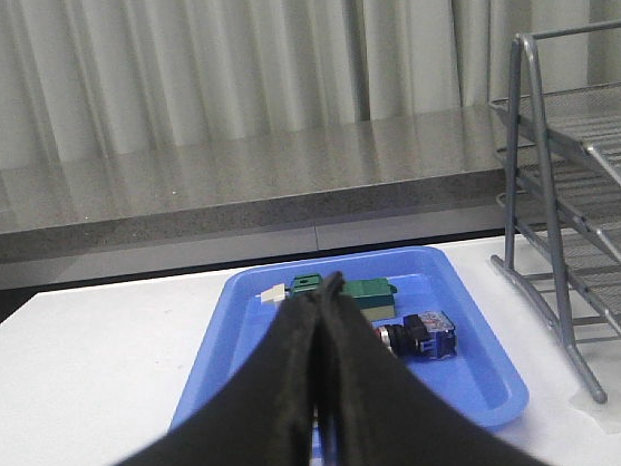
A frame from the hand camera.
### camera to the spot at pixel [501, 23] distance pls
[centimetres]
Around 121.5 centimetres.

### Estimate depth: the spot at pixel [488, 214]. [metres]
It's about 0.743 metres away.

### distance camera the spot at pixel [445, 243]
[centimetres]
Close to 74.9 centimetres.

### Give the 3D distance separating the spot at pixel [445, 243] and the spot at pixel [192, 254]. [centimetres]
~35.5 centimetres

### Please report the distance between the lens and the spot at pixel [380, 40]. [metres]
It's roughly 1.240 metres from the lens.

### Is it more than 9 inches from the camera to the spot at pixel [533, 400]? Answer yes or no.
Yes.

